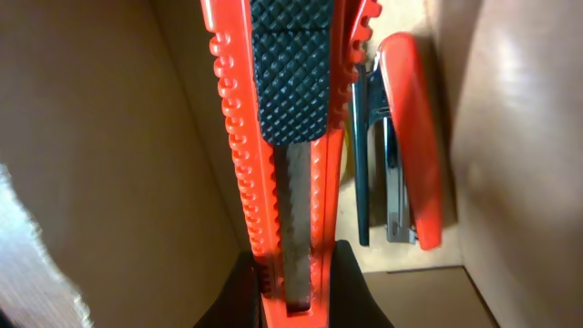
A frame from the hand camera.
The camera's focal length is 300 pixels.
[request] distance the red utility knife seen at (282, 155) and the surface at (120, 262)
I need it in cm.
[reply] 9.1 cm
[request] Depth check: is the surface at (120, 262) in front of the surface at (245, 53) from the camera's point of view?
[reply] nope
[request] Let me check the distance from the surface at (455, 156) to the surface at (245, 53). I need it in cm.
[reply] 12.9 cm
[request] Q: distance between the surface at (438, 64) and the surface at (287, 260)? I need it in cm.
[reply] 11.5 cm
